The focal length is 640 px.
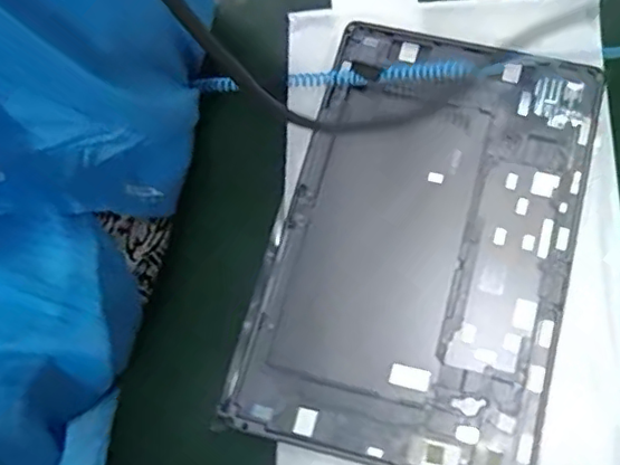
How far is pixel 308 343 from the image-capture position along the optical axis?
1.212 ft

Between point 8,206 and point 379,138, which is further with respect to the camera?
point 379,138

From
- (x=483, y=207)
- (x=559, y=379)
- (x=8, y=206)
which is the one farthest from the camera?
(x=483, y=207)

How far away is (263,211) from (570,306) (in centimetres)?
19.7

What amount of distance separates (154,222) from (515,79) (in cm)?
23.0

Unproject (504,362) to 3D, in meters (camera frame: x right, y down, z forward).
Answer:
(0.108, 0.072, 0.342)

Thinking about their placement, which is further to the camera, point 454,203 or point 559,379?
point 454,203

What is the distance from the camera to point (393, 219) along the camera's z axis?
0.38m

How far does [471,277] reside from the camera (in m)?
0.36

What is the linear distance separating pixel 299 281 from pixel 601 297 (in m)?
0.17

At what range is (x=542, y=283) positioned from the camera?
0.35 meters

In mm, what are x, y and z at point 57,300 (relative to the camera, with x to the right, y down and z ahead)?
(-89, 24, 253)

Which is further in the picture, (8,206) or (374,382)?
(374,382)

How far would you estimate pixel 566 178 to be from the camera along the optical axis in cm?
35.8

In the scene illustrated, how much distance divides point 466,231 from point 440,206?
2.2 cm

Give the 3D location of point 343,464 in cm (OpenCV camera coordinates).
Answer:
(1.9, 12.4, 34.7)

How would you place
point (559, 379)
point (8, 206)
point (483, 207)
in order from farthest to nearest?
point (483, 207) → point (559, 379) → point (8, 206)

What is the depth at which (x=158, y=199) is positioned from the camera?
35.4cm

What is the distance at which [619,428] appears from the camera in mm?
318

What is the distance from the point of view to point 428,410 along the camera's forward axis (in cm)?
34.6

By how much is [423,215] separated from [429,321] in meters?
0.06

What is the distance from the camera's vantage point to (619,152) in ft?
1.18

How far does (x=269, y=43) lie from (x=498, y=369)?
0.25 m
